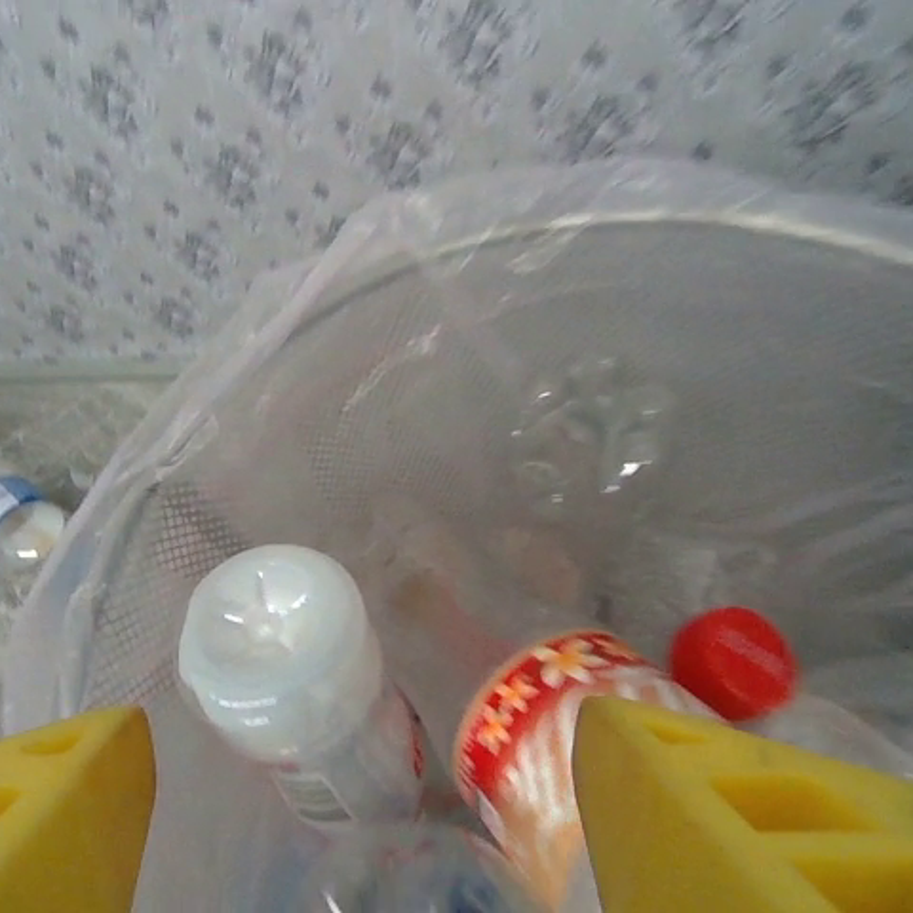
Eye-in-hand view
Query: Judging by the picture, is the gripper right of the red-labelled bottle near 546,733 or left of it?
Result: left
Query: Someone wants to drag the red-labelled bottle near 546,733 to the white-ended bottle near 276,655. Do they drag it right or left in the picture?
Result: left
